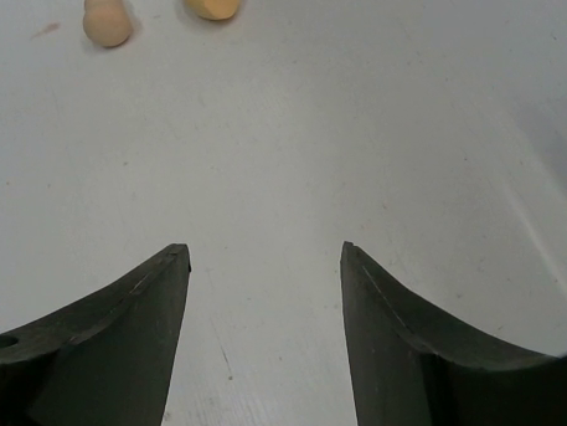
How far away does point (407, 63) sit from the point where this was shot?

37.8 centimetres

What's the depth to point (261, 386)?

31.6 centimetres

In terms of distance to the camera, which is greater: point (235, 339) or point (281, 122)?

point (281, 122)

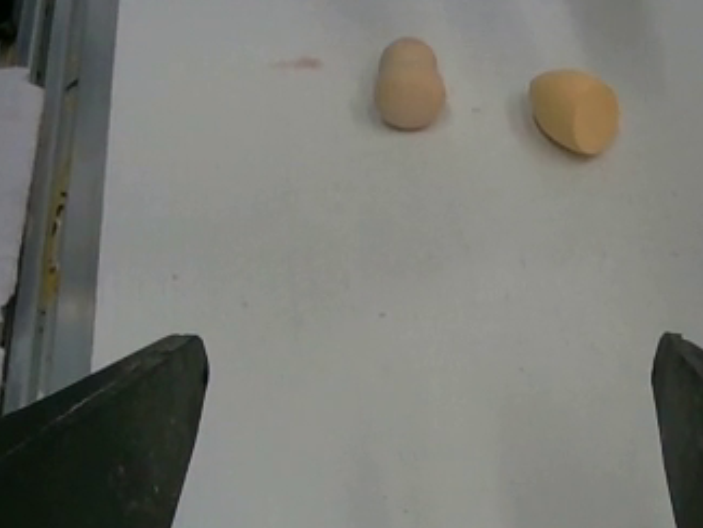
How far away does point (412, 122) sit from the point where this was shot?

46.4 centimetres

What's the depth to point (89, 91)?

49.7 centimetres

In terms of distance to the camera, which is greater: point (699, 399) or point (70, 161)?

point (70, 161)

